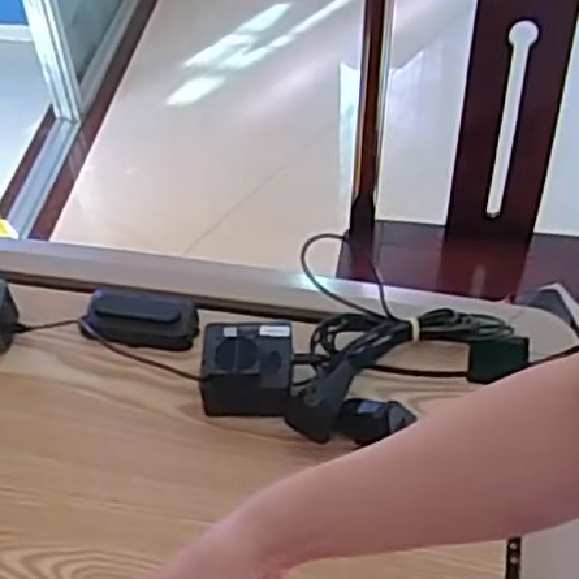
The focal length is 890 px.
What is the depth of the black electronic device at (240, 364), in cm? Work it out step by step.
Endpoints: (246, 322), (246, 418)
True size ≈ 8.2 cm
Apparent size = 418 − 322 = 96 px
Depth = focal length × true size / apparent size = 890 × 8.2 / 96 = 76.0 cm
